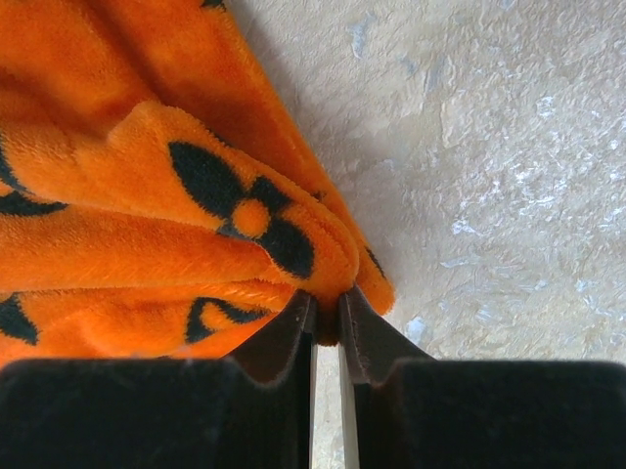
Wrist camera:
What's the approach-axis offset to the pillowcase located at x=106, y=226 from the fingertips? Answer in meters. 0.016m.
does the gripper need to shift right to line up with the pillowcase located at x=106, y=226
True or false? False.
